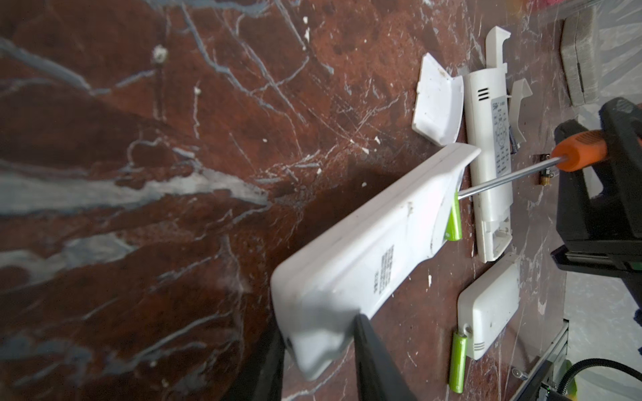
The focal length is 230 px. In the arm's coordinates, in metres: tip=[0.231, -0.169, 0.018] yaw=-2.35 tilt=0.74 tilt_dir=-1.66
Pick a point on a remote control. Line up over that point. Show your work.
Remote control: pixel (365, 243)
Spot straight below the gripper: (318, 329)
Error right in the image ≈ 0.012 m
Error up in the image ≈ 0.035 m
Image right, in the arm's axes = (cos(yaw), sin(yaw)) = (cos(-2.35), sin(-2.35)) = (-0.703, -0.711)
Image up, in the arm's axes = (-sin(yaw), cos(yaw)) = (0.711, -0.703)
Move = error right × image right + error up × image up = 0.012 × (-0.703, -0.711) + 0.035 × (0.711, -0.703) = (0.016, -0.033) m
New position = tip + move = (0.231, -0.169) + (0.016, -0.033) = (0.247, -0.202) m
Distance to move = √(0.016² + (-0.033)²) = 0.037 m
Already lined up (within 0.02 m)? 0.037 ≥ 0.02, so no
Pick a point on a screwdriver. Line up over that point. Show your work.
Screwdriver: pixel (580, 152)
Spot straight below the gripper: (318, 329)
Error right in the image ≈ 0.168 m
Error up in the image ≈ 0.077 m
Image right, in the arm's axes = (cos(yaw), sin(yaw)) = (cos(-2.35), sin(-2.35)) = (-0.703, -0.711)
Image up, in the arm's axes = (-sin(yaw), cos(yaw)) = (0.711, -0.703)
Move = error right × image right + error up × image up = 0.168 × (-0.703, -0.711) + 0.077 × (0.711, -0.703) = (-0.063, -0.174) m
New position = tip + move = (0.231, -0.169) + (-0.063, -0.174) = (0.168, -0.343) m
Distance to move = √((-0.063)² + (-0.174)²) = 0.185 m
Already lined up (within 0.02 m)? 0.185 ≥ 0.02, so no
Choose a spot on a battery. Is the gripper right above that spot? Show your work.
Battery: pixel (546, 177)
Spot straight below the gripper: (318, 329)
Error right in the image ≈ 0.410 m
Error up in the image ≈ 0.075 m
Image right, in the arm's axes = (cos(yaw), sin(yaw)) = (cos(-2.35), sin(-2.35)) = (-0.703, -0.711)
Image up, in the arm's axes = (-sin(yaw), cos(yaw)) = (0.711, -0.703)
Move = error right × image right + error up × image up = 0.410 × (-0.703, -0.711) + 0.075 × (0.711, -0.703) = (-0.235, -0.344) m
New position = tip + move = (0.231, -0.169) + (-0.235, -0.344) = (-0.004, -0.513) m
Distance to move = √((-0.235)² + (-0.344)²) = 0.417 m
Lined up (within 0.02 m)? 0.417 ≥ 0.02, so no
